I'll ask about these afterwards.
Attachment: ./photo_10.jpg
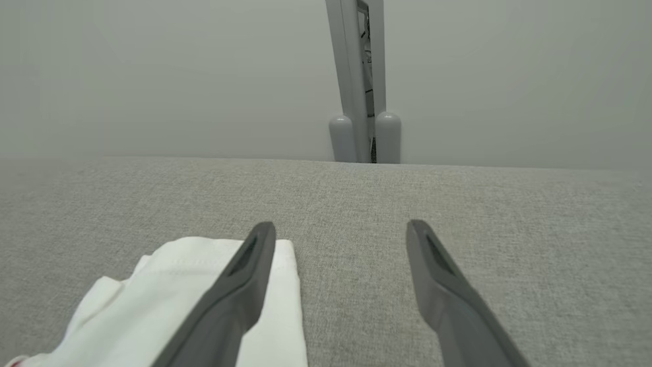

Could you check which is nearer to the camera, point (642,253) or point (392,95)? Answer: The closer one is point (642,253).
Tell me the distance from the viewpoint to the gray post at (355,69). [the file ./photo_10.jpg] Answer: It's about 45.6 centimetres away.
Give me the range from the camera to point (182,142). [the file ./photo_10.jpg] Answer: It's about 63.5 centimetres away.
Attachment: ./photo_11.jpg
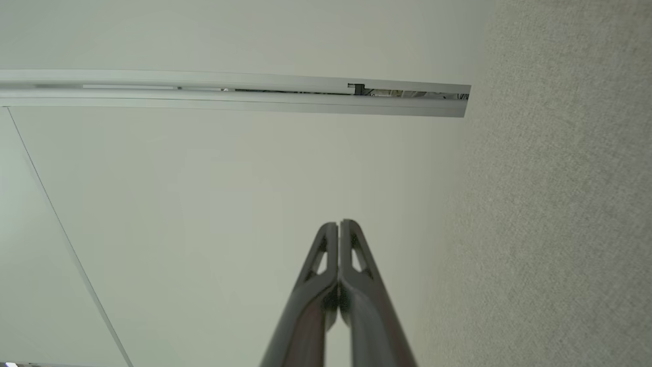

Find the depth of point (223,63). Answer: It's 67.3 centimetres away.
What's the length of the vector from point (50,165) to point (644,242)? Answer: I'd say 103.7 centimetres.
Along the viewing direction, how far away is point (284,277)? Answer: 90.9 centimetres from the camera.
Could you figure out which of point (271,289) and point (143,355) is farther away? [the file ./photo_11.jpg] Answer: The more distant is point (143,355).
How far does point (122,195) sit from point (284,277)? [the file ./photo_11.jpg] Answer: About 46.4 centimetres, straight-line.
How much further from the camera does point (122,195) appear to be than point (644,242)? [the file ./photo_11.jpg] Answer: Point (122,195) is 67.9 centimetres farther back.
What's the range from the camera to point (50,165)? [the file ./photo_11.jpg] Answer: Its depth is about 78.6 centimetres.
